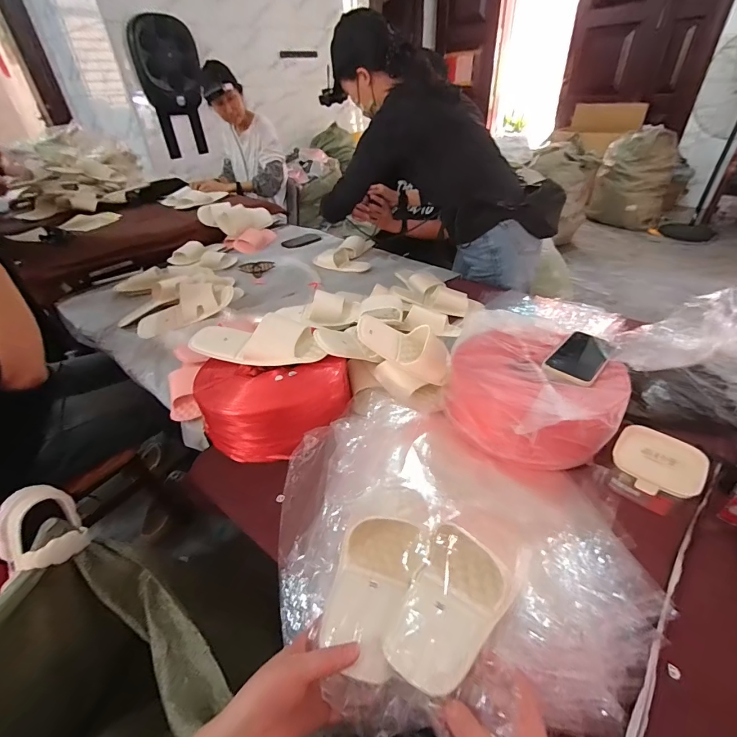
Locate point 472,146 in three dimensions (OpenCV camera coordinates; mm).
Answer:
(375, -801, 1378)

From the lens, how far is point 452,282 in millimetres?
1289

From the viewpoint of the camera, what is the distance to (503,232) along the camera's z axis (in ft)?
3.775

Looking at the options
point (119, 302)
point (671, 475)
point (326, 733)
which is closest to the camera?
point (326, 733)

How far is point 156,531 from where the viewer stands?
4.330 ft

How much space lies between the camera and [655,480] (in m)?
0.553

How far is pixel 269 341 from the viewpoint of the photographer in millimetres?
727

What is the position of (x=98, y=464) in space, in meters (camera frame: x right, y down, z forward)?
(-0.723, 0.258, 1.022)

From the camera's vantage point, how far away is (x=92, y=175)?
1.796 m

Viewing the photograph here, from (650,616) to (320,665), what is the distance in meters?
0.388

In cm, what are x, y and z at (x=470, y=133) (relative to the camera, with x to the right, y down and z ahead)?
(36.0, -83.2, 135.3)

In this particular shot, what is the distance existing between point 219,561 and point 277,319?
0.955 meters

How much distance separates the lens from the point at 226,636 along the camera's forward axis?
3.727 feet

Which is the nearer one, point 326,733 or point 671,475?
point 326,733

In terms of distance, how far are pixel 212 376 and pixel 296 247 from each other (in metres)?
1.074

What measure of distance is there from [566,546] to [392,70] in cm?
138.3

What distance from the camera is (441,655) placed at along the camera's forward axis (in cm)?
35.4

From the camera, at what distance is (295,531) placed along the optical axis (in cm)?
54.0

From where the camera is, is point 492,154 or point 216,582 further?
point 492,154

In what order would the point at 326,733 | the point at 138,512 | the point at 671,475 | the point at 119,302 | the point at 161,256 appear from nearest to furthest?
the point at 326,733 < the point at 671,475 < the point at 119,302 < the point at 138,512 < the point at 161,256

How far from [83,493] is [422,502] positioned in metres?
0.967

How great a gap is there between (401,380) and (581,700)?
0.507 m

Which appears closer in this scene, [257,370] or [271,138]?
[257,370]
